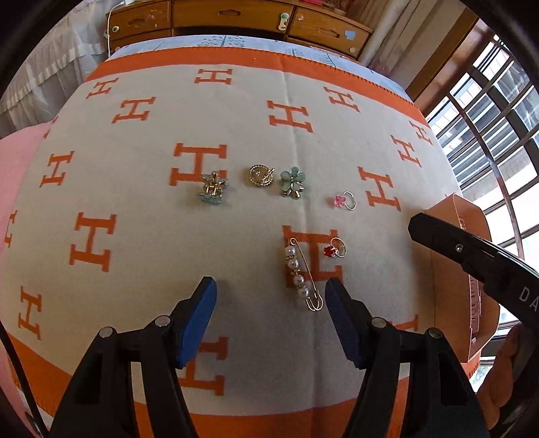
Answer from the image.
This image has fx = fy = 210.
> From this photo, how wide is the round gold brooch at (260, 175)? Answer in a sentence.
The physical width of the round gold brooch at (260, 175) comes out to 1.9 cm.
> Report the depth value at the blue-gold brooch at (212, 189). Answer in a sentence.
In camera coordinates, the blue-gold brooch at (212, 189) has a depth of 13.6 cm.
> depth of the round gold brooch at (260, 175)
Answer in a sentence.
The range from the camera to the round gold brooch at (260, 175) is 15.8 cm.
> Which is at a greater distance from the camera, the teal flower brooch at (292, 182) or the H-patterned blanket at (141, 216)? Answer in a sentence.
Ranking the teal flower brooch at (292, 182) and the H-patterned blanket at (141, 216) by depth, the farther comes out as the teal flower brooch.
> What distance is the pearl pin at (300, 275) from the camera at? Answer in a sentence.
Along the camera's viewing axis, the pearl pin at (300, 275) is 13.6 cm out.
